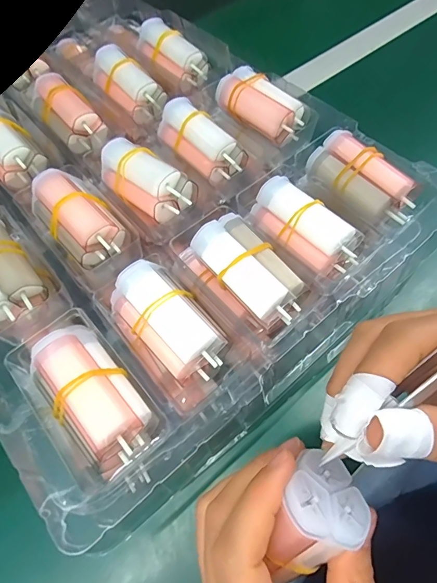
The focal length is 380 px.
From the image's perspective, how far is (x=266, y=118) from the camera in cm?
27.0

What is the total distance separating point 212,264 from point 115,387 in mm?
82

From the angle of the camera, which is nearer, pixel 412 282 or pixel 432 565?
pixel 432 565

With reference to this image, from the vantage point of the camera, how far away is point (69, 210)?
22.9 cm

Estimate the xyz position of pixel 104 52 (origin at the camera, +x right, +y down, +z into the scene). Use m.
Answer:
(-0.090, -0.190, 0.305)

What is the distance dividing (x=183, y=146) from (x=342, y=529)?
239 mm

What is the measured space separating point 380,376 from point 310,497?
5.5 cm

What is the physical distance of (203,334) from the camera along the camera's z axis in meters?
0.199

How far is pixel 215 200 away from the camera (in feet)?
0.971

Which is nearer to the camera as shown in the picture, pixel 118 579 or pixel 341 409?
pixel 341 409

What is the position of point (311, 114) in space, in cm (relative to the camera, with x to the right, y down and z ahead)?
(6.7, -12.6, 27.4)

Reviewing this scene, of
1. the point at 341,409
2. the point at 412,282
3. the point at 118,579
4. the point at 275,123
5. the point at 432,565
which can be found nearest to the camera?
the point at 341,409

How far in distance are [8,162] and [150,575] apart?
10.83 inches

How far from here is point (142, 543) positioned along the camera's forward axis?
0.233 meters

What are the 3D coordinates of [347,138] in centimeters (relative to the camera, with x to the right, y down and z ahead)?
(8.1, -9.6, 24.2)

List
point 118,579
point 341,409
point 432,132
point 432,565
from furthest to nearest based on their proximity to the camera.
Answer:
point 432,132, point 118,579, point 432,565, point 341,409

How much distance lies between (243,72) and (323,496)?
277mm

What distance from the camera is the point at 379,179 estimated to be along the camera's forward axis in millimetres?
230

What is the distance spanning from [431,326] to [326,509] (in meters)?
0.080

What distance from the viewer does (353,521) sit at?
14.8cm

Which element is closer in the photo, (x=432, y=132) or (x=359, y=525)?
(x=359, y=525)

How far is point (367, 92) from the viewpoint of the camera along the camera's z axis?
37.56 inches

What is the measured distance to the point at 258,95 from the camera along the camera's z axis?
273mm
